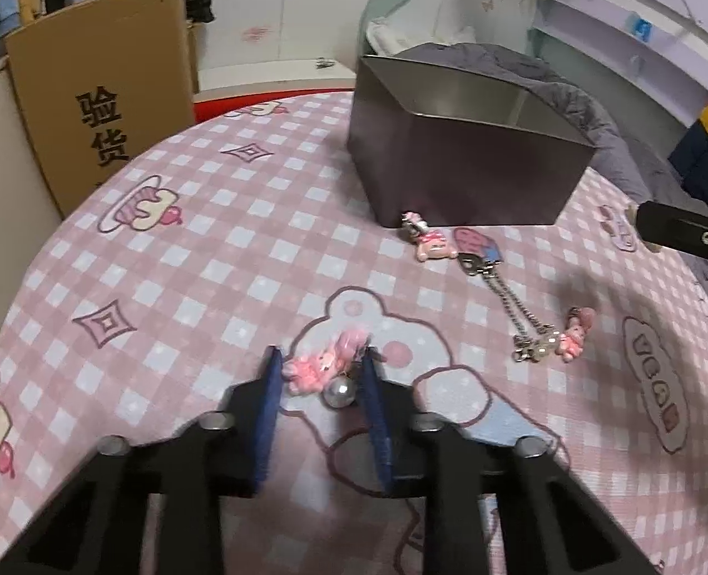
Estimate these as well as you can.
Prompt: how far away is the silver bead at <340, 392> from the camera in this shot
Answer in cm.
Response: 12.4 centimeters

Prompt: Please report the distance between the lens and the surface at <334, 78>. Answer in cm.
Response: 115.4 centimeters

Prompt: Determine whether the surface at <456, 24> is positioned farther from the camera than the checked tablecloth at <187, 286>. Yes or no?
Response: yes

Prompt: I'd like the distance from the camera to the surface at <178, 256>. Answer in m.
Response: 0.150 meters

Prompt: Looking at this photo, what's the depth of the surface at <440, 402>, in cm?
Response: 12.8 centimeters

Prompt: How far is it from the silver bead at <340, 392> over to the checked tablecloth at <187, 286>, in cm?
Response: 8.2 centimeters

